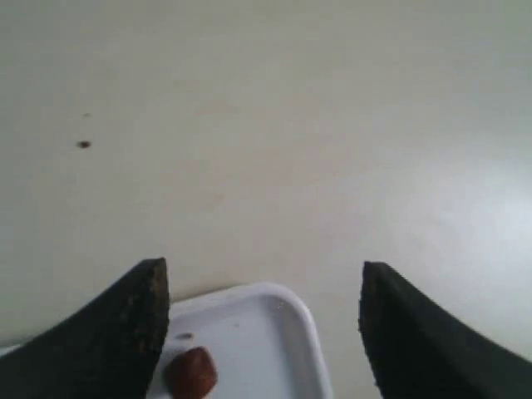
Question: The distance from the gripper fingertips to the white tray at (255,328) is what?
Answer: It's 12.0cm.

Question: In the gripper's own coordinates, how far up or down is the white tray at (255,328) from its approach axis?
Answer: It's 8.5cm down in the gripper's frame.

